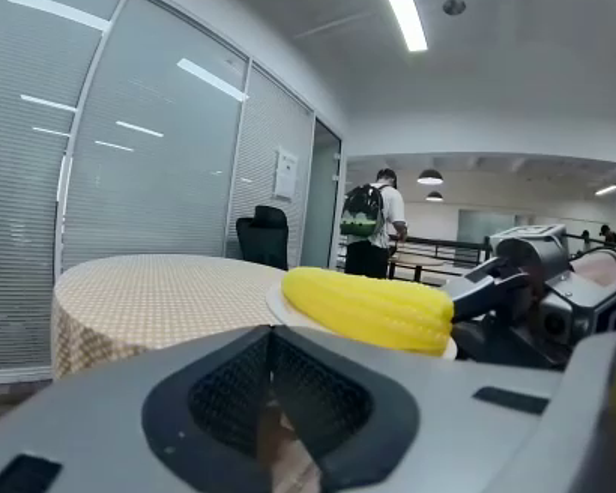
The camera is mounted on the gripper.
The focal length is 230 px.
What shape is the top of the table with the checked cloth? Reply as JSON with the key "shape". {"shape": "round"}
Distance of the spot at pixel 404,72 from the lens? 2.35 m from the camera.
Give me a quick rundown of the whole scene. It's an indoor space with frosted glass partitions on the left and a round table covered in a checked cloth. A yellow corn-shaped object sits on a white plate, with a gripper in the foreground and other robotic hardware on the right. A person wearing a backpack stands further back, near a dark chair.
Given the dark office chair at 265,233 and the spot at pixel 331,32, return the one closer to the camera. It's the dark office chair at 265,233.
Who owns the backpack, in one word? Unknown
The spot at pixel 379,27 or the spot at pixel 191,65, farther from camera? My answer is the spot at pixel 379,27.
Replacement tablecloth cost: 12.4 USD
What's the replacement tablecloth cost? The replacement tablecloth costs 12.4 USD.
